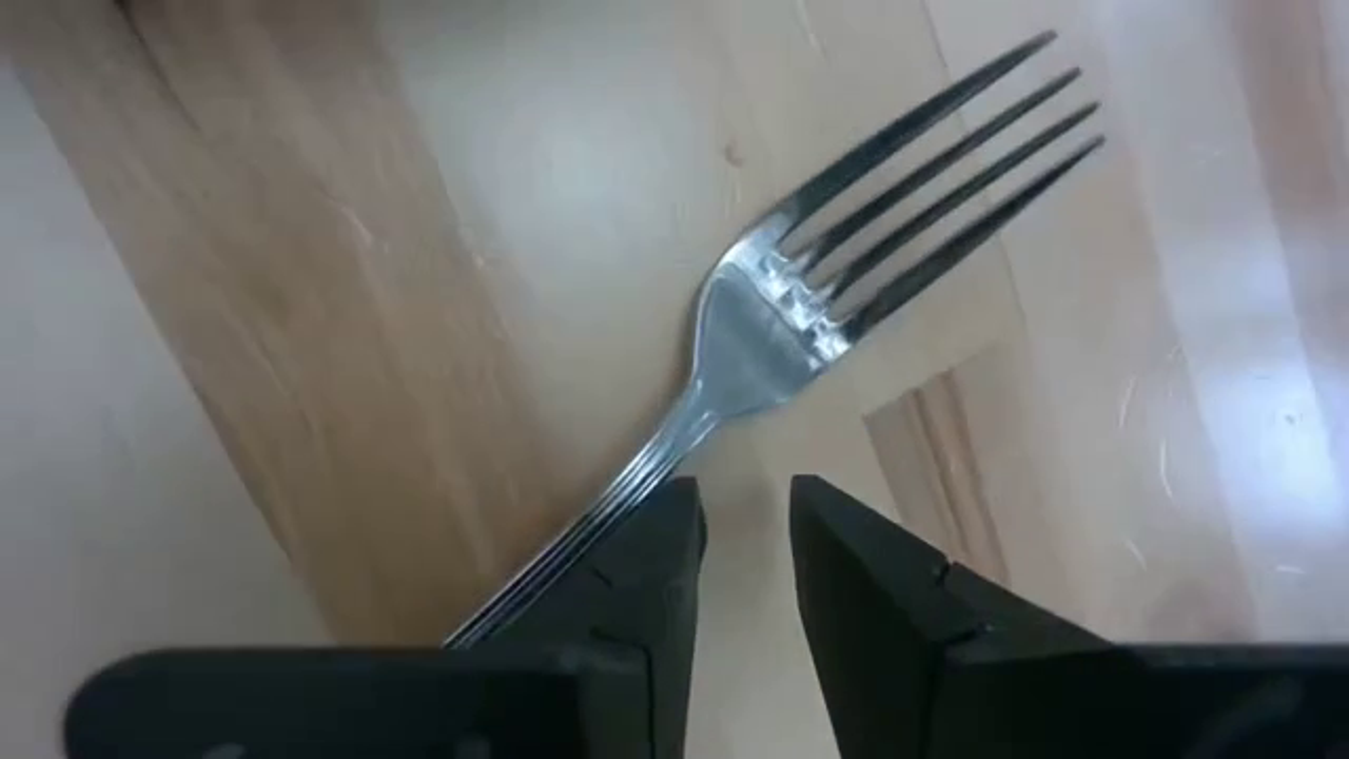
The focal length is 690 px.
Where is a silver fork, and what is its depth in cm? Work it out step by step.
Position in the image: (770, 338)
Endpoints: (704, 282), (794, 393)
Size in pixels = sqrt((794 - 704)**2 + (393 - 282)**2) = 143 px
Physical size ~ 2.4 cm
Depth = focal length * physical size / size in pixels = 690 * 2.4 / 143 = 11.6 cm
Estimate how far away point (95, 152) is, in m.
0.082
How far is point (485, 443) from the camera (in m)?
0.100
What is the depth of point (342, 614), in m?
0.093
